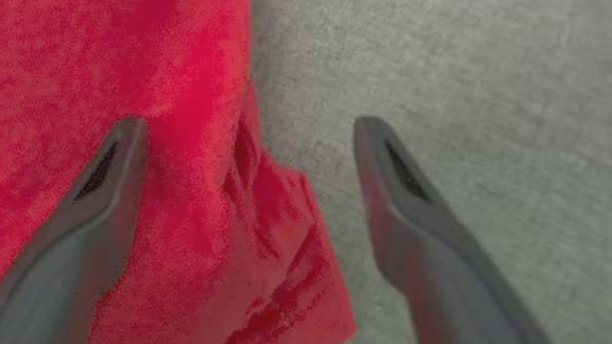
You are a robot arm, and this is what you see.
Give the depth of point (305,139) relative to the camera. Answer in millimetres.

139 mm.

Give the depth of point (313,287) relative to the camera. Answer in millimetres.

135 mm.

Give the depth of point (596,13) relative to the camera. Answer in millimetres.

138 mm.

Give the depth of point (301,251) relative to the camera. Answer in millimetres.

134 mm.

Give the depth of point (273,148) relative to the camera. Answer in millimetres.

139 mm.

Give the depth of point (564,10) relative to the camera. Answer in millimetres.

138 mm.

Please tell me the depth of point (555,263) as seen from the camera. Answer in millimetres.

136 mm.

